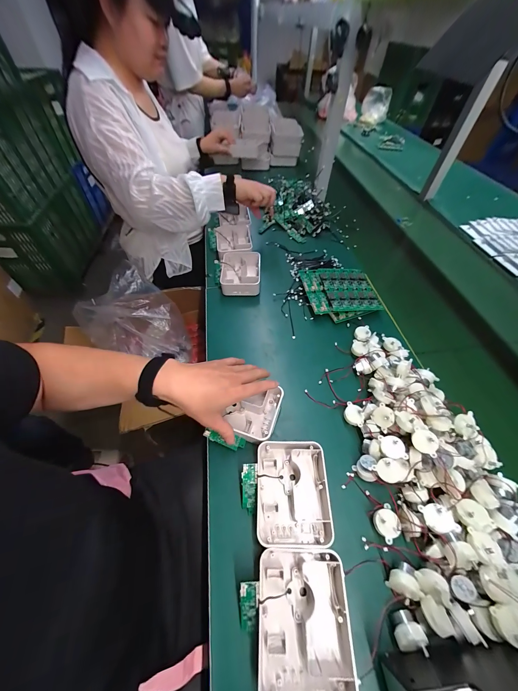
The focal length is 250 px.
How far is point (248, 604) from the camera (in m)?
0.280
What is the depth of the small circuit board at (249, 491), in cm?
36.1
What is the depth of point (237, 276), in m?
0.629
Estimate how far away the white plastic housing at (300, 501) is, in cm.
36.1
